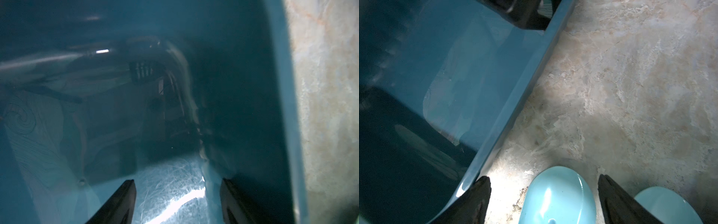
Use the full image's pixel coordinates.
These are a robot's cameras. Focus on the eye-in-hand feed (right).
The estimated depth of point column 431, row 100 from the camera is 166 millimeters.
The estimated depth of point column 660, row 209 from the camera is 121 millimeters.
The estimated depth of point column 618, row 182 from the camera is 137 millimeters.
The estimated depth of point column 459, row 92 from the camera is 165 millimeters.
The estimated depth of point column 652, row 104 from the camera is 147 millimeters.
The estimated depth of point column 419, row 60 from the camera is 176 millimeters.
